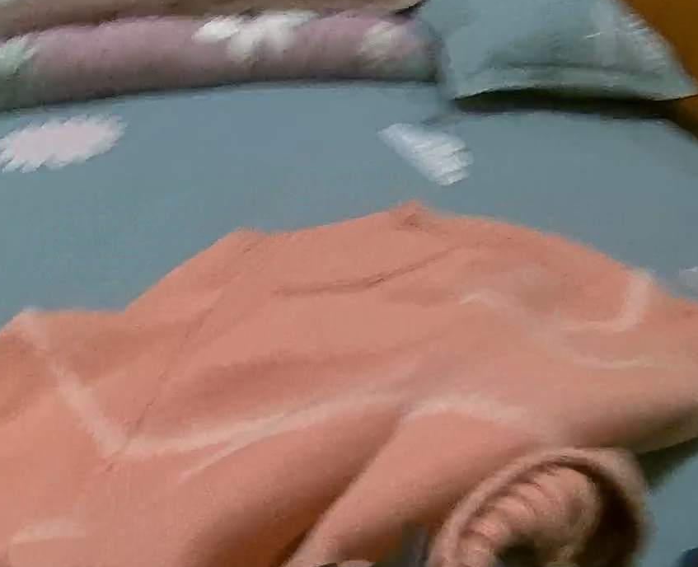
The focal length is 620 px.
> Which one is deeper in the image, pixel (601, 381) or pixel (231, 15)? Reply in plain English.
Between pixel (231, 15) and pixel (601, 381), the greater distance from the camera belongs to pixel (231, 15).
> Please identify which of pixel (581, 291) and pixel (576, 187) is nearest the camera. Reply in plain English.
Looking at pixel (581, 291) and pixel (576, 187), what sits nearer the lens is pixel (581, 291).
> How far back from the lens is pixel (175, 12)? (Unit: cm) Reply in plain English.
Pixel (175, 12) appears at a camera distance of 72.3cm.
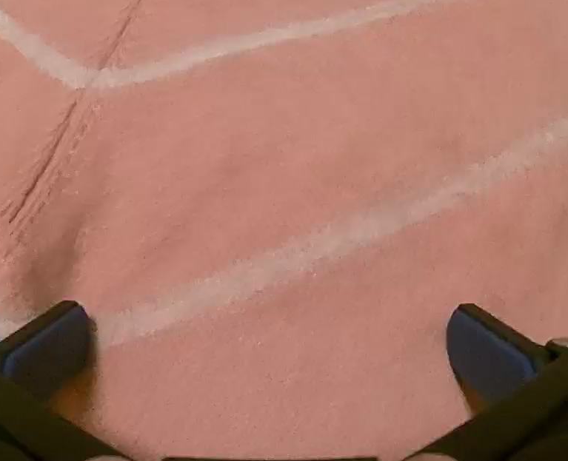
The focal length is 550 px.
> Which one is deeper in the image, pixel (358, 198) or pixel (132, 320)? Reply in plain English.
Between pixel (132, 320) and pixel (358, 198), the greater distance from the camera belongs to pixel (358, 198).
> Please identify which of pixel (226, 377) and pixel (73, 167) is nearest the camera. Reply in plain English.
Looking at pixel (226, 377) and pixel (73, 167), what sits nearer the lens is pixel (226, 377).
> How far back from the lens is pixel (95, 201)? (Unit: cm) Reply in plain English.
Pixel (95, 201) appears at a camera distance of 16.3cm.
